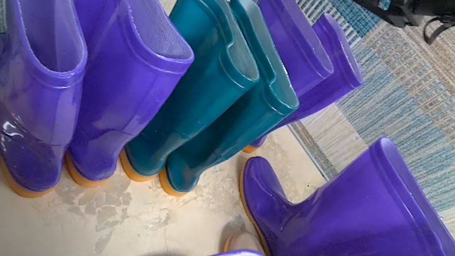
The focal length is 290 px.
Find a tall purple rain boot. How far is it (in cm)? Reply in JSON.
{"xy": [367, 229], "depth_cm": 36.4}
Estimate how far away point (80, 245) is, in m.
0.374
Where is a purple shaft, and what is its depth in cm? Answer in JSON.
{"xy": [23, 67], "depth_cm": 18.9}
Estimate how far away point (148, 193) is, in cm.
46.0
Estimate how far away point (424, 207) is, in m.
0.334
